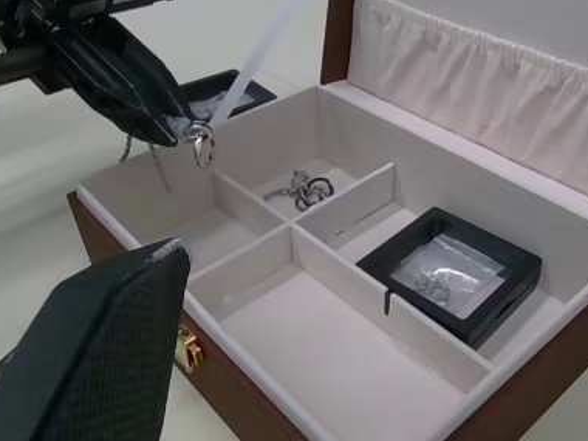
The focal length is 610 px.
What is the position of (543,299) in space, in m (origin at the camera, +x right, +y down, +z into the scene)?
(0.126, 0.040, 0.292)

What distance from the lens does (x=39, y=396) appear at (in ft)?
0.200

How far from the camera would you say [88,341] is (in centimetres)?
6.8

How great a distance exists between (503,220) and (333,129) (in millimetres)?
132

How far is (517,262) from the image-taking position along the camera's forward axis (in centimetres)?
29.2

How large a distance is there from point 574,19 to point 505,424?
185 mm

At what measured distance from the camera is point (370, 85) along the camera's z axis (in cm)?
37.9

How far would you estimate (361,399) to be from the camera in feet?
0.851

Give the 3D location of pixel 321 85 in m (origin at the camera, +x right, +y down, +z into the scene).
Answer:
(0.018, -0.085, 0.383)

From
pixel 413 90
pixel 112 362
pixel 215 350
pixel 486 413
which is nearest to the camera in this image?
pixel 112 362

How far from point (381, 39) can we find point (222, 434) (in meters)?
0.240

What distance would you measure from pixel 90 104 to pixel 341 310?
0.511ft

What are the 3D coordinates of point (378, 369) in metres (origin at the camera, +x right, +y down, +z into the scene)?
(0.039, 0.067, 0.271)

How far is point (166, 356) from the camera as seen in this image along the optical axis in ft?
0.304

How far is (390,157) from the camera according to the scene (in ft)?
1.158

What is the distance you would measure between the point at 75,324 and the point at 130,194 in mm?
268

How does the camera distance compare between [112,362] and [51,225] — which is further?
[51,225]

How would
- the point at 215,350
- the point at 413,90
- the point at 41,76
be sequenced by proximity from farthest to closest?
the point at 413,90
the point at 41,76
the point at 215,350

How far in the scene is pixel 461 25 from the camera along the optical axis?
31.8cm

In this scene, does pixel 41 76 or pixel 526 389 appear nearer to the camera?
pixel 526 389

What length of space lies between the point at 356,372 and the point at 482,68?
16.9 centimetres

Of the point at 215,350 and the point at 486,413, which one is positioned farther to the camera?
the point at 215,350

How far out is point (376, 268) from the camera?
0.301m
